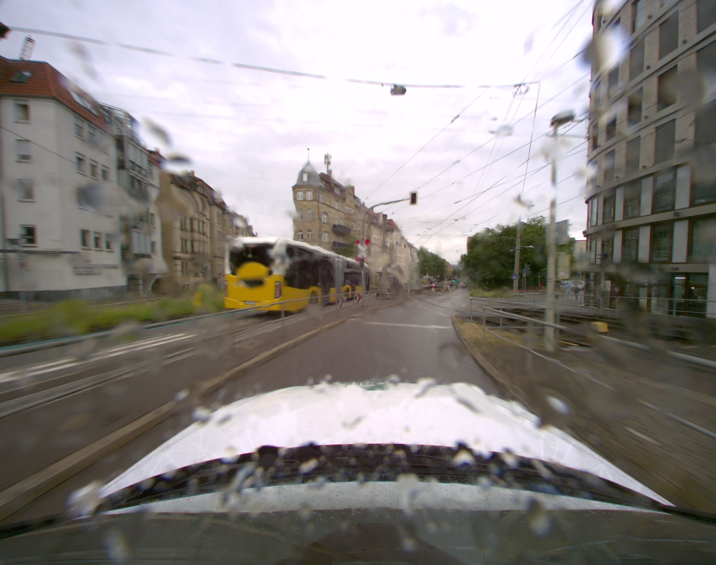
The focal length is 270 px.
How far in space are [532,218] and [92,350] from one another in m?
70.6

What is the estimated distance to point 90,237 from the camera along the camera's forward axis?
22.3 metres

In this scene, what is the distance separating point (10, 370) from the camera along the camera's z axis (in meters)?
4.70

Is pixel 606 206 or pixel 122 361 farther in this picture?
pixel 606 206

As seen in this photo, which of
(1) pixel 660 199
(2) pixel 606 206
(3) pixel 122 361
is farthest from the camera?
(2) pixel 606 206

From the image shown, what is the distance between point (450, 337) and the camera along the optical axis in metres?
7.79

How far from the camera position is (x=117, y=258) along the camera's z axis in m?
25.4

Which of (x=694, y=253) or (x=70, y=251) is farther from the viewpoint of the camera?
(x=70, y=251)

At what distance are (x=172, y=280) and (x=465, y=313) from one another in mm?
38072

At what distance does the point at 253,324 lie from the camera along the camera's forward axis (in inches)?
388

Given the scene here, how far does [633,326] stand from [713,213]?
28.3ft

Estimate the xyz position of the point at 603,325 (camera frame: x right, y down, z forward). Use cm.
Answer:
(919, 170, 1023)

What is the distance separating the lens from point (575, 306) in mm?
18972

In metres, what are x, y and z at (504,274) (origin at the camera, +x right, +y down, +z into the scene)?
(24.34, -1.15, 46.06)

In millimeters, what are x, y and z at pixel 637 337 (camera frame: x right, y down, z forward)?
(8566, 1750, 8373)

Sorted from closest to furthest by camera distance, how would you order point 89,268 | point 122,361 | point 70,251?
point 122,361
point 70,251
point 89,268

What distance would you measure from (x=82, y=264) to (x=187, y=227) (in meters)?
19.6

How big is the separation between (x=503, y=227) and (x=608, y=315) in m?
37.7

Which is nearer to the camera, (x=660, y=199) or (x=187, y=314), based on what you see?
(x=187, y=314)

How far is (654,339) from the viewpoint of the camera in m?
8.21

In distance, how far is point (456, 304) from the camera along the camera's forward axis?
19.8 m

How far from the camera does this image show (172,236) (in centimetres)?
3593

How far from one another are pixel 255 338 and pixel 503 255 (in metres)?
48.5
